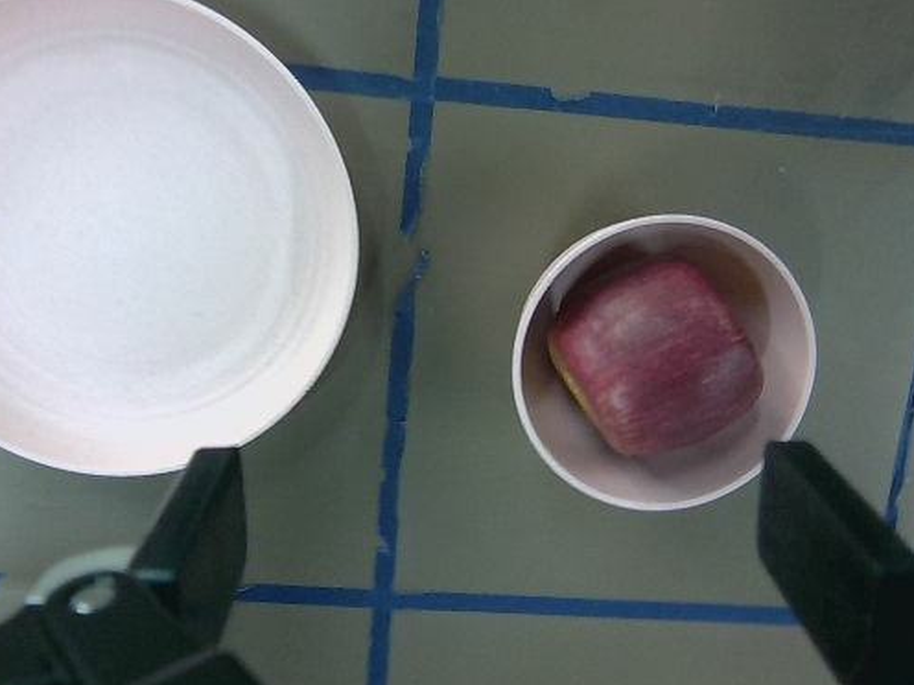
The side offset from the fingertips to the small deep pink bowl at pixel [756, 282] works out to 11 centimeters to the right.
Lining my fingers up with the dark red apple at pixel [653, 354] takes a sideways move of 6 centimeters to the right.
Seen from the wrist camera, the plate at pixel [104, 212] is offset from the fingertips by 15 centimeters to the left.
The distance between the lens and the small deep pink bowl at pixel [756, 282] is 34 centimeters.
